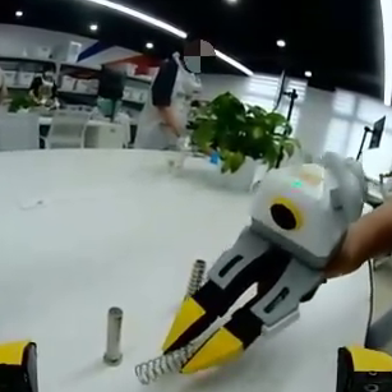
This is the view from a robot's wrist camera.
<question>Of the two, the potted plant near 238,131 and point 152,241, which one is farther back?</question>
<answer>The potted plant near 238,131</answer>
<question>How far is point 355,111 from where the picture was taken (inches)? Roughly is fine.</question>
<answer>160 inches</answer>
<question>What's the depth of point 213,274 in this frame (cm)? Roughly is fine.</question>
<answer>21 centimetres</answer>
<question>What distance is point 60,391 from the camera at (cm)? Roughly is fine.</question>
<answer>14 centimetres</answer>
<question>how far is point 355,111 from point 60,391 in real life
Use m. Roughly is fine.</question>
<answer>5.18 metres</answer>
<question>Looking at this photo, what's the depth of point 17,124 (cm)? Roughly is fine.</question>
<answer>98 centimetres</answer>
